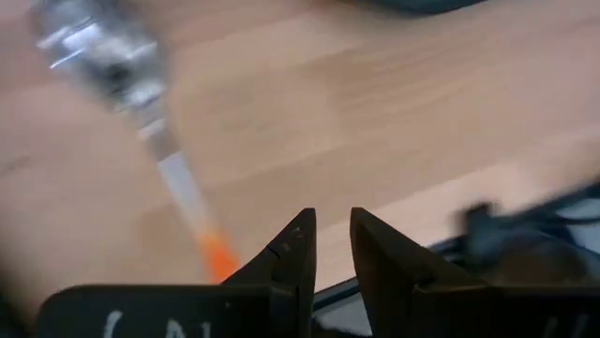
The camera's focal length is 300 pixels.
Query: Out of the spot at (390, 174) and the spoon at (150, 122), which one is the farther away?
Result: spot at (390, 174)
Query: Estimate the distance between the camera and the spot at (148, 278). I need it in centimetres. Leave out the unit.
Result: 17.6
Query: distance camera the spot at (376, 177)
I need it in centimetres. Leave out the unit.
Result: 19.7
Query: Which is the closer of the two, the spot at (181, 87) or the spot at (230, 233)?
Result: spot at (181, 87)
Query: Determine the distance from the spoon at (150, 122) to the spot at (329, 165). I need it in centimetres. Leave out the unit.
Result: 10.1
